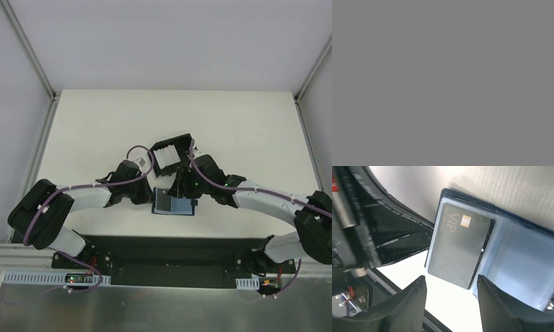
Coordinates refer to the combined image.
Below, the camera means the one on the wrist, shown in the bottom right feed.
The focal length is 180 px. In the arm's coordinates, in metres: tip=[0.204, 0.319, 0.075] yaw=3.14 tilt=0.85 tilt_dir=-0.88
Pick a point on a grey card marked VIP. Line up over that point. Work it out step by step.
Grey card marked VIP: at (460, 243)
Going straight down, the gripper lands at: (477, 260)
Offset right in the image ~ -0.018 m
Offset up in the image ~ 0.017 m
Image right, in the arm's axes = (cos(yaw), sin(yaw)) = (cos(3.14), sin(3.14)) = (-1.000, 0.002)
Image up, in the arm's axes = (-sin(yaw), cos(yaw)) = (-0.002, -1.000)
Move = offset right * image right + offset up * image up = -0.018 * (-1.000, 0.002) + 0.017 * (-0.002, -1.000) = (0.018, -0.017) m
Goal = tip + move = (0.204, 0.319) + (0.018, -0.017) = (0.222, 0.302) m
Length of the move = sqrt(0.018**2 + (-0.017)**2) = 0.025 m
Lined up already (within 0.02 m)? 0.025 >= 0.02, so no
